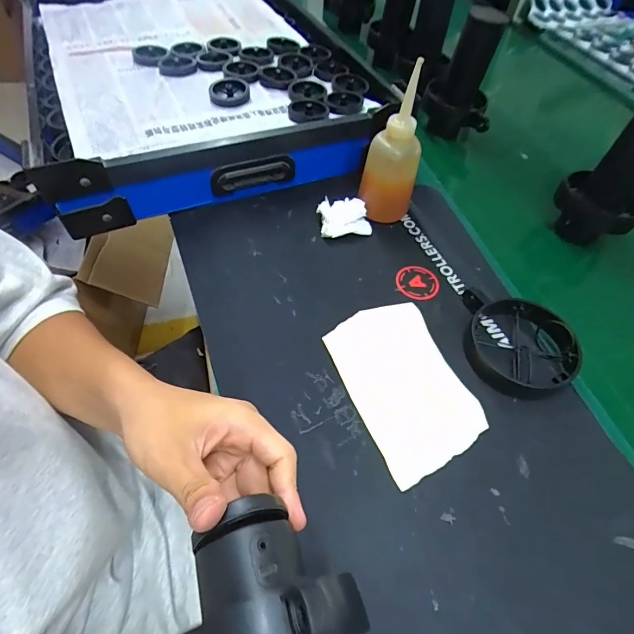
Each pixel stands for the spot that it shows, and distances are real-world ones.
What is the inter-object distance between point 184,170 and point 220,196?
5.7 centimetres

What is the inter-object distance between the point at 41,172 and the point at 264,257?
0.789 ft

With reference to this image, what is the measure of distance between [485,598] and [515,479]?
0.090m

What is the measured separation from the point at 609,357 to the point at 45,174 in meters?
0.993

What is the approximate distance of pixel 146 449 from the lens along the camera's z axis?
218 mm

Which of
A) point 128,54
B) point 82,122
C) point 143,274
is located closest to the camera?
point 82,122

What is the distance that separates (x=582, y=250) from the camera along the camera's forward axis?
528 millimetres

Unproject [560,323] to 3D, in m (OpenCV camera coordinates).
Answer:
(0.234, 0.007, 0.370)

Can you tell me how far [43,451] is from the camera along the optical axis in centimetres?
26.6

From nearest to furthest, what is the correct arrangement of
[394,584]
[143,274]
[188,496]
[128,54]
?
[188,496]
[394,584]
[128,54]
[143,274]

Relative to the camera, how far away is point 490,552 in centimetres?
28.2

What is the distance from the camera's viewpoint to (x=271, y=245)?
46.1 centimetres

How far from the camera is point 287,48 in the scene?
665 mm

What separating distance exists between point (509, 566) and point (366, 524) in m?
0.106

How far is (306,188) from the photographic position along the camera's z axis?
532 millimetres

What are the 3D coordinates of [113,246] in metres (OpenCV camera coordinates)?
(-0.569, -0.197, 1.078)

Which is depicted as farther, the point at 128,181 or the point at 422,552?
the point at 128,181

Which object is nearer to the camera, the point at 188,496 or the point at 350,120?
the point at 188,496

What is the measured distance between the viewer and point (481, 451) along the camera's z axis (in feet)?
1.052

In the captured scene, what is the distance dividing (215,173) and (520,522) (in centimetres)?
46.3

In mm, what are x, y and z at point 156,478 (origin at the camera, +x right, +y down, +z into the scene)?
(-88, 88, 211)

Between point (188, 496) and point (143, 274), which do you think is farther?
point (143, 274)

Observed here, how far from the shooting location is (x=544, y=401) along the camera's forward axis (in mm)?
353
